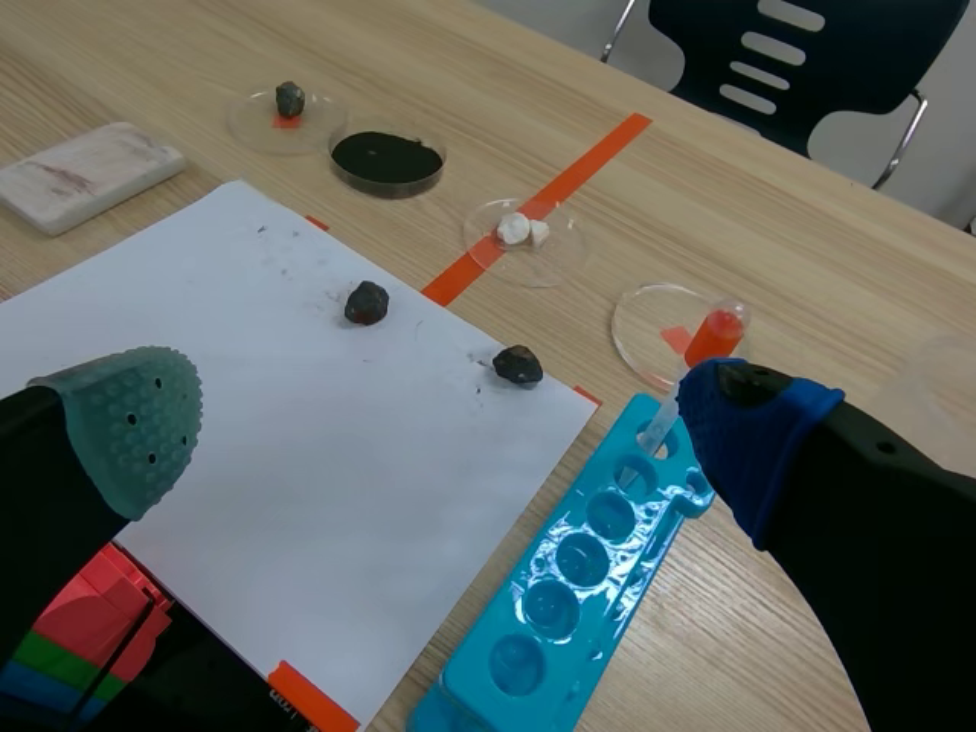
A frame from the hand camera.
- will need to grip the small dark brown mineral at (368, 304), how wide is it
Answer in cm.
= 2
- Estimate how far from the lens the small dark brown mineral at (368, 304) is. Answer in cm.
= 35
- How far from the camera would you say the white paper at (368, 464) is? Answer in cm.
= 31
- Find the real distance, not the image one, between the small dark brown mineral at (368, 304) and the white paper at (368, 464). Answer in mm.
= 98
